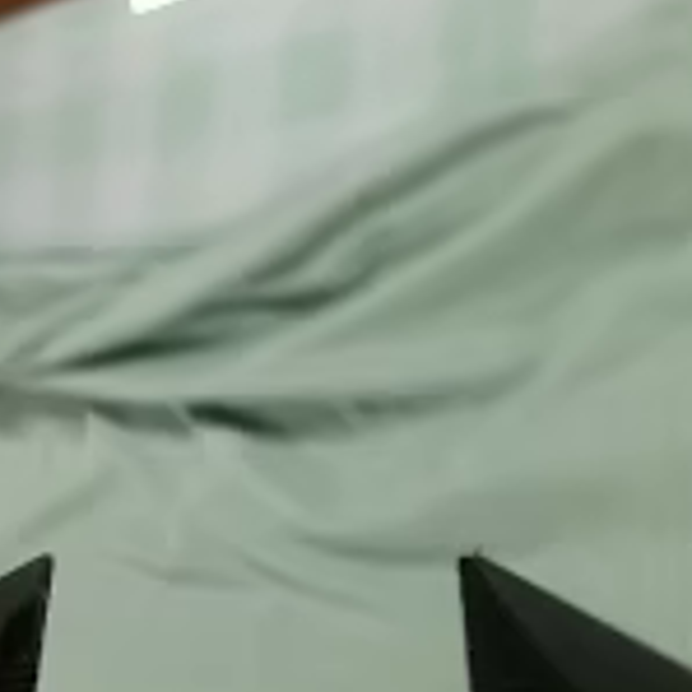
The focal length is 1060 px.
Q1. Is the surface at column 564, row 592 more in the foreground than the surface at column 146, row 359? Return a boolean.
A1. True

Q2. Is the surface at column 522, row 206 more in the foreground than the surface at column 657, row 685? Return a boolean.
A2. False

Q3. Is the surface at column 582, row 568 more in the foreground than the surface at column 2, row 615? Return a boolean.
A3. False

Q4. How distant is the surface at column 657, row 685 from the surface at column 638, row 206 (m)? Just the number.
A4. 0.227

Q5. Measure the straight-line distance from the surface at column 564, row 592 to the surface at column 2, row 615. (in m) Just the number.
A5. 0.225

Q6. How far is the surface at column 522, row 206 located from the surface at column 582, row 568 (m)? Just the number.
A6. 0.121

